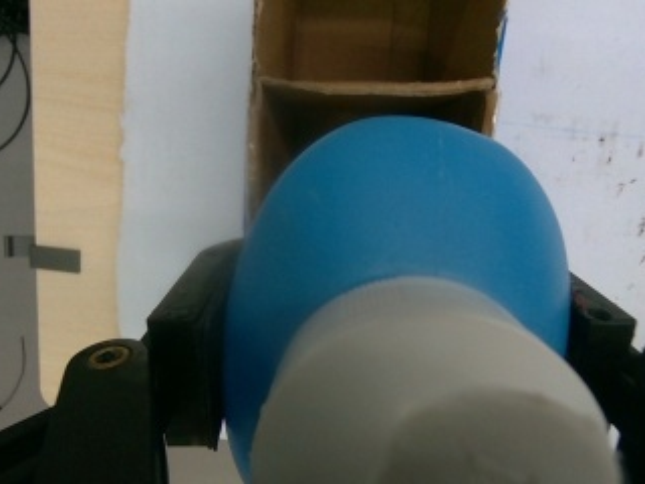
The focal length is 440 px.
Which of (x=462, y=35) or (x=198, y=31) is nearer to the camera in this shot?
(x=462, y=35)

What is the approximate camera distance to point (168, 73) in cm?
34.5

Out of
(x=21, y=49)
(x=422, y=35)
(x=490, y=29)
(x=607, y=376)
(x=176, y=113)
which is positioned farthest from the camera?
(x=21, y=49)

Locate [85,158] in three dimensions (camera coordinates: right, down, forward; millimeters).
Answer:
(-199, -70, 367)

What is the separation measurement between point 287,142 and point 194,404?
0.219m

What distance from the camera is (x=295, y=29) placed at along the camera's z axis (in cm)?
31.8

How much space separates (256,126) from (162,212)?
0.220 meters

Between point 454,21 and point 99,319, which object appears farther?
point 99,319

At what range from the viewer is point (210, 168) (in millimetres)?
358

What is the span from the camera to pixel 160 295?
38.5 centimetres

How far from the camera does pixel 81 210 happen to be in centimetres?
37.7

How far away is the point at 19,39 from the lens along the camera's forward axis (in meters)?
0.968

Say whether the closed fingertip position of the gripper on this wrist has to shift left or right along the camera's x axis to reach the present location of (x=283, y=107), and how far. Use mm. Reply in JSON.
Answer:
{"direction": "left", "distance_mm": 32}

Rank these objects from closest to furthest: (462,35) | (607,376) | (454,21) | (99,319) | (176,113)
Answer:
(607,376), (462,35), (454,21), (176,113), (99,319)

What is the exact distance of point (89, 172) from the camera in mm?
370

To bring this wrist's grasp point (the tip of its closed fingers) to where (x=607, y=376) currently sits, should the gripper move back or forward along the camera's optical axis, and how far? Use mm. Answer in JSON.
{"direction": "back", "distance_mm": 40}

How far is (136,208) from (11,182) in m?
0.901

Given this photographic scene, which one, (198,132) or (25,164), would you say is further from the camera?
(25,164)

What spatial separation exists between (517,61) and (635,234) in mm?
169

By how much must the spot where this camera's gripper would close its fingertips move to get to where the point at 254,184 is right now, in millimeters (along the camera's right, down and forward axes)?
(-39, -32, 74)

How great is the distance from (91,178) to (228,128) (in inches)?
5.04

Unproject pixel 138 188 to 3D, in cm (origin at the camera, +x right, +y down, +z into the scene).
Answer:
(-15.5, -4.5, 36.8)

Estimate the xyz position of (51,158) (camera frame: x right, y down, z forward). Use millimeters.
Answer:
(-229, -71, 369)

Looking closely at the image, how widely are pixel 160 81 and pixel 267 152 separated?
193mm

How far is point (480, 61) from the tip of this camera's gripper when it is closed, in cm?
13.2

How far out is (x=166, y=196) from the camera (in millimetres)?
366

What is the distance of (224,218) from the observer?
366mm
